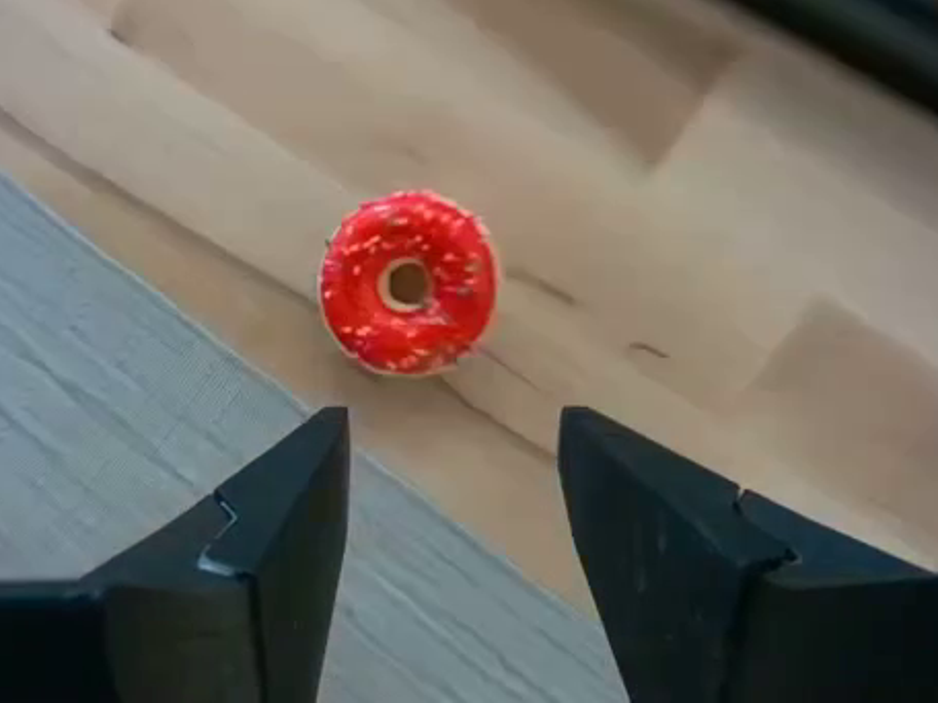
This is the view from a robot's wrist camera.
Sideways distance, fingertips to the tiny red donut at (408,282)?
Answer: 1.0 centimetres left.
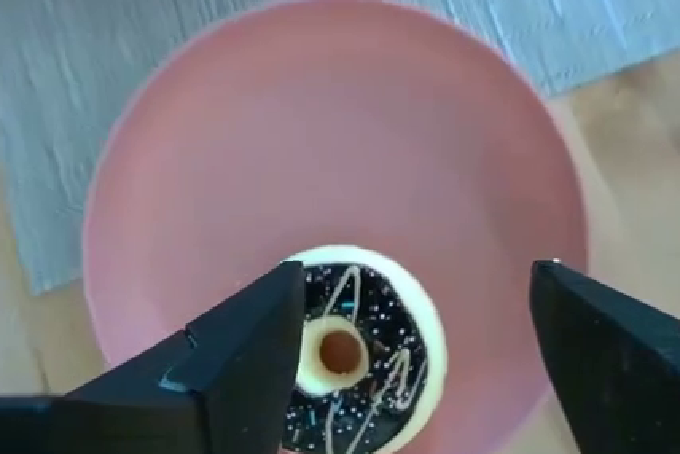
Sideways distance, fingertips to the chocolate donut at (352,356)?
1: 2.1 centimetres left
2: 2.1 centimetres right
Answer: 1
